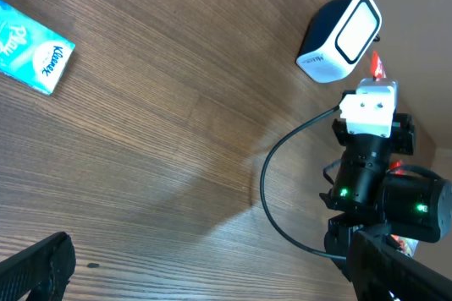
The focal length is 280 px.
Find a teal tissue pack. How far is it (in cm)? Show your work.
Position in the image: (1, 37)
Edge pixels: (0, 70), (27, 17)
Size in pixels = sqrt((27 - 0)**2 + (70 - 17)**2) = 59 px
True size ~ 5.0 cm
Distance from the camera = focal length * true size / size in pixels = 280 * 5.0 / 59 = 23.7 cm
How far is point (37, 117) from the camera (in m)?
0.264
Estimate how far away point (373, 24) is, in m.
0.436
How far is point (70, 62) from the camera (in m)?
0.274
